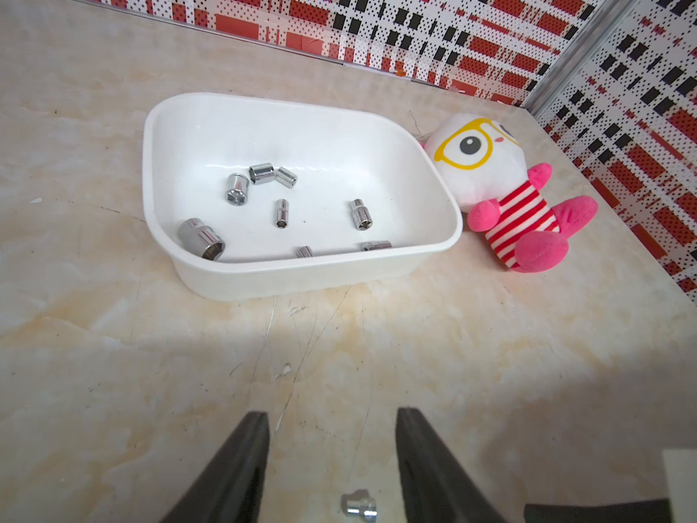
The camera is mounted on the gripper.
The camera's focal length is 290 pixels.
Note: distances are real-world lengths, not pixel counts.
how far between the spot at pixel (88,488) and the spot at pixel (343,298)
19.0 cm
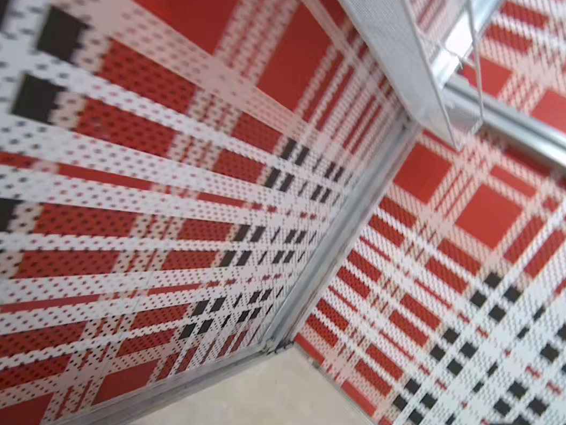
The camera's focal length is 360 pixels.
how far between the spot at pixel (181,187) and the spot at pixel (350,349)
43.2 cm
